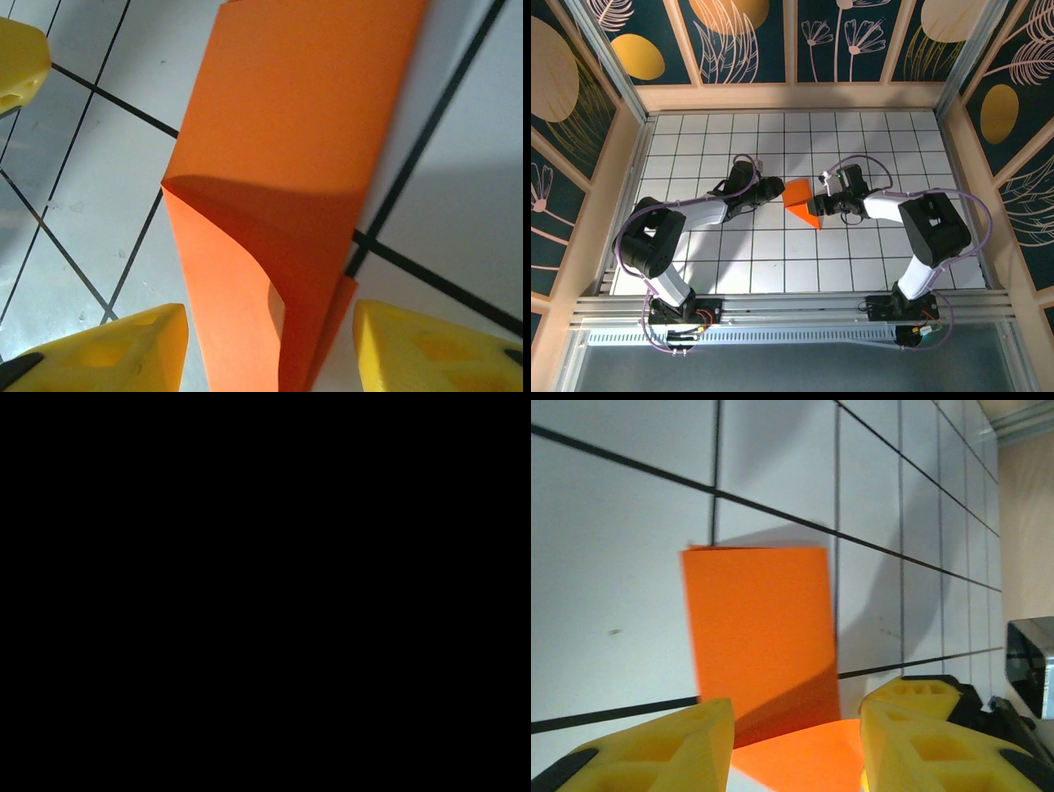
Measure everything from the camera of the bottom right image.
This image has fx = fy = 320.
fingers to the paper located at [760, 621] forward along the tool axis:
8.2 centimetres
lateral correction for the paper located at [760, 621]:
Left
